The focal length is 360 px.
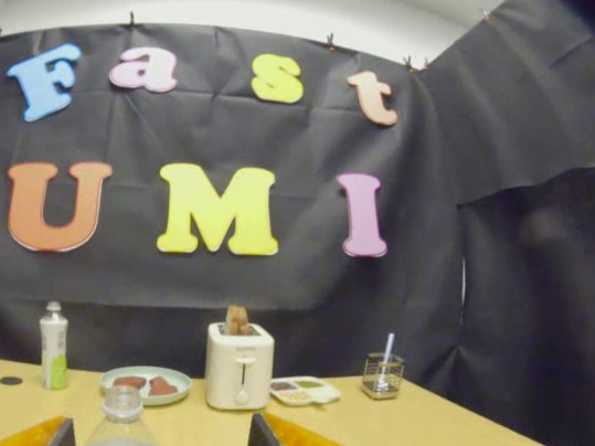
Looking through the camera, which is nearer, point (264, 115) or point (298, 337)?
point (298, 337)

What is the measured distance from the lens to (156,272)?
857 millimetres

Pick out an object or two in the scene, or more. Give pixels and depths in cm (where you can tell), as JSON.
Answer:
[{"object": "white toaster", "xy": [240, 365], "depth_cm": 59.4}, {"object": "plate", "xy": [151, 392], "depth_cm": 57.2}, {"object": "wooden table", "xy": [444, 439], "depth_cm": 48.6}, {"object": "clear glass cup", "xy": [382, 375]}, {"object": "small tray", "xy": [304, 391], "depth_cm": 69.7}]

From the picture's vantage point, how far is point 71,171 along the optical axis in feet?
2.754

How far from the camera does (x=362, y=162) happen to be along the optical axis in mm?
1210

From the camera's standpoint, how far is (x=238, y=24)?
1247 millimetres

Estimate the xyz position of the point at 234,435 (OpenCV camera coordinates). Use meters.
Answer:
(-0.073, 0.380, 0.463)

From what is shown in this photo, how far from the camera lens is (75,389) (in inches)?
20.82

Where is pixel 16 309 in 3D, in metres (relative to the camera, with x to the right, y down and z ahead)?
(-0.690, 0.234, 0.656)

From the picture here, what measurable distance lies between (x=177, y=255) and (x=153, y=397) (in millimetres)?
459

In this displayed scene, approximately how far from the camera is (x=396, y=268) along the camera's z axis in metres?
1.155

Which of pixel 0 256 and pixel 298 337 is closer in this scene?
pixel 0 256

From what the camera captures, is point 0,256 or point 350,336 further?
point 350,336

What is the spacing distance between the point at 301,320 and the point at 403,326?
0.386 m

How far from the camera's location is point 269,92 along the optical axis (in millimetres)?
1163

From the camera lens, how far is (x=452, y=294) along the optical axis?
1209mm

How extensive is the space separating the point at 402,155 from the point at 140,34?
105.9 centimetres

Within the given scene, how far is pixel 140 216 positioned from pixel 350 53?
1.199m
